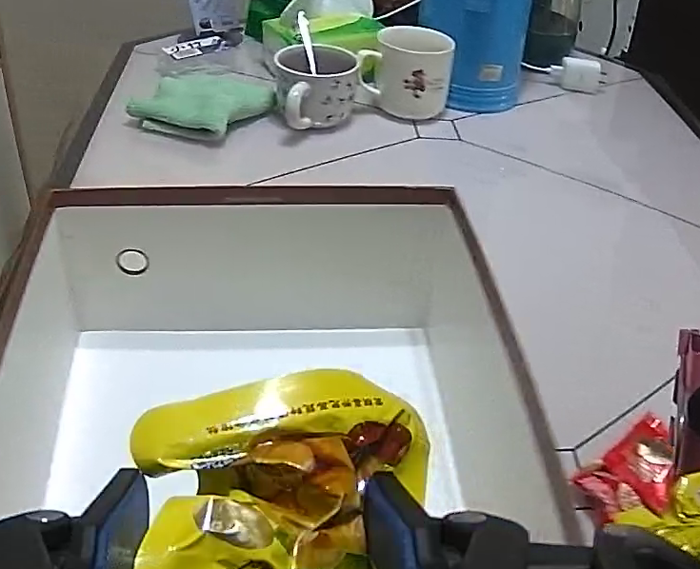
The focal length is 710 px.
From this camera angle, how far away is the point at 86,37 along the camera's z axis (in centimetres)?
134.2

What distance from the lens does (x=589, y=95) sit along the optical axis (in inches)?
34.07

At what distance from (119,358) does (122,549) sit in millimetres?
353

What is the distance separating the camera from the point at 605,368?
491 mm

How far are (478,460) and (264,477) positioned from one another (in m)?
0.24

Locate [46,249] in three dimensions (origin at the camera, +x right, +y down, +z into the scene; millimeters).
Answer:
(-173, -21, 380)

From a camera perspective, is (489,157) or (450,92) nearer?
(489,157)

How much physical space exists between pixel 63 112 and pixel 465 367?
132.4 centimetres

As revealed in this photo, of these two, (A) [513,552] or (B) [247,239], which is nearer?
(A) [513,552]

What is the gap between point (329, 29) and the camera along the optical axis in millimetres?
760

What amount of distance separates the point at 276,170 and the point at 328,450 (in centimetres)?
52.0

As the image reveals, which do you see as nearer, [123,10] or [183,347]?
[183,347]

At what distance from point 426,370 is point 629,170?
15.87 inches

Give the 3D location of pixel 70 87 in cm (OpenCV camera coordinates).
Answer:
(-59.4, -43.5, 140.8)

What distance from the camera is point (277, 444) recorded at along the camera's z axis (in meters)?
0.15

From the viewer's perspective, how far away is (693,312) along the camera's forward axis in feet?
1.80

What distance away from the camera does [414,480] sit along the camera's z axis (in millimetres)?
169

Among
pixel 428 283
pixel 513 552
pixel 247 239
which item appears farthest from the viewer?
pixel 428 283

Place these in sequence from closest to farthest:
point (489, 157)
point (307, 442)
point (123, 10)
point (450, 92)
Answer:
1. point (307, 442)
2. point (489, 157)
3. point (450, 92)
4. point (123, 10)

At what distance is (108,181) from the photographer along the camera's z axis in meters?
0.62

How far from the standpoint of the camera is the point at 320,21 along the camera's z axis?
0.77m

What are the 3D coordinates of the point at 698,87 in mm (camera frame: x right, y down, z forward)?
(631, -353, 1128)

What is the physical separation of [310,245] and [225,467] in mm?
296
